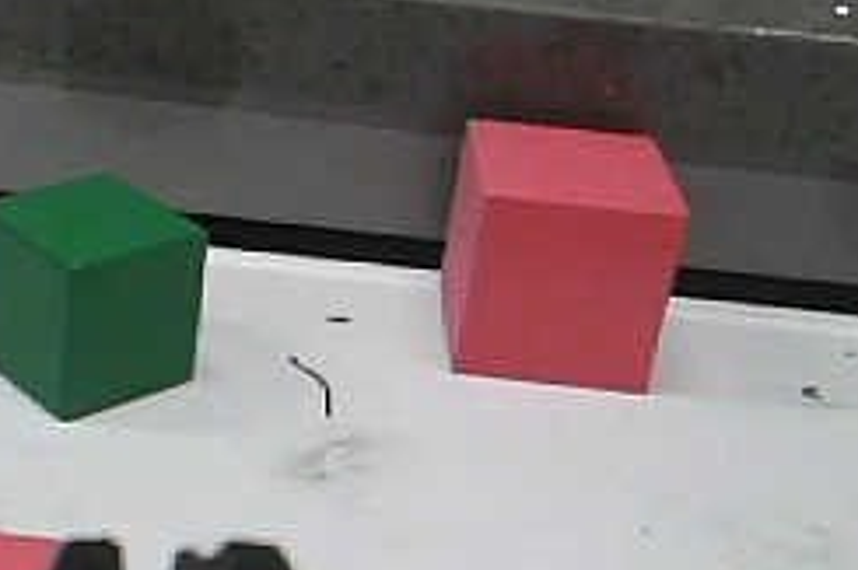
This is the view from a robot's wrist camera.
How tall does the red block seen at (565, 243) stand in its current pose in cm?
6.1 cm.
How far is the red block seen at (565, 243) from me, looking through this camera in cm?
49.7 cm.
